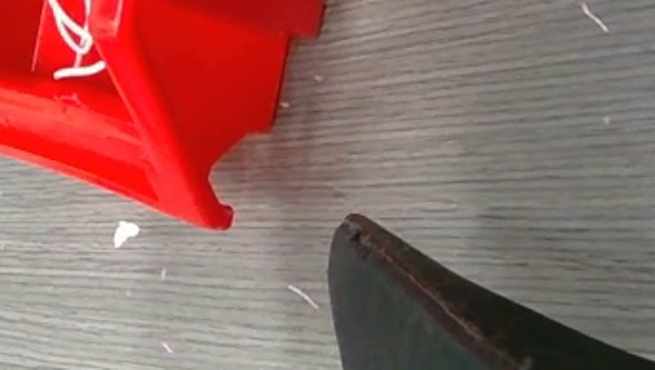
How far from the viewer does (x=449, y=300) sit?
10.6cm

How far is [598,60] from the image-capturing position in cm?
18.8

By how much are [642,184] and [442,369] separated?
0.329 ft

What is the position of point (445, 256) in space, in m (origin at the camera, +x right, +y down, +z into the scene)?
(0.026, 0.016, 0.203)

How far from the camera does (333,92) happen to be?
0.22 meters

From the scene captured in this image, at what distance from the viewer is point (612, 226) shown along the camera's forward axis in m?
0.19

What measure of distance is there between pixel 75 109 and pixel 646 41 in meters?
0.13

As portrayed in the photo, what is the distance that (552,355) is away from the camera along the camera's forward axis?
3.52 inches

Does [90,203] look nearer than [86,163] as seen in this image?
No

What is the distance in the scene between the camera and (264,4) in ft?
0.62

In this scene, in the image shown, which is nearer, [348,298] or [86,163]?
[348,298]

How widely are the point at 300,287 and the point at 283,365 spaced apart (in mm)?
21

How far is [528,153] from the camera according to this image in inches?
7.66

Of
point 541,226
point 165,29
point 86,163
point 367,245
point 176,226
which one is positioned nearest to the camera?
point 367,245

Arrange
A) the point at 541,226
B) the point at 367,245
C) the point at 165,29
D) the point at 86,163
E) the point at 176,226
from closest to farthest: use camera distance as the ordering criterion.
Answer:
the point at 367,245 < the point at 165,29 < the point at 541,226 < the point at 86,163 < the point at 176,226

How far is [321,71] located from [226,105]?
3.3 cm

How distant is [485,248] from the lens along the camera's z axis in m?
0.20

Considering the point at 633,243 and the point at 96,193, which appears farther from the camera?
the point at 96,193

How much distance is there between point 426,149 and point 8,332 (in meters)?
0.16

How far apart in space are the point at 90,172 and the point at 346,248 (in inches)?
3.85

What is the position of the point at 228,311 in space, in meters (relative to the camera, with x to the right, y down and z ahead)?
(-0.028, 0.035, 0.232)

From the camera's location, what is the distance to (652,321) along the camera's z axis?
18.2cm

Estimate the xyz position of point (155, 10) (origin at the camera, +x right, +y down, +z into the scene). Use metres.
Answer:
(-0.034, -0.035, 0.160)
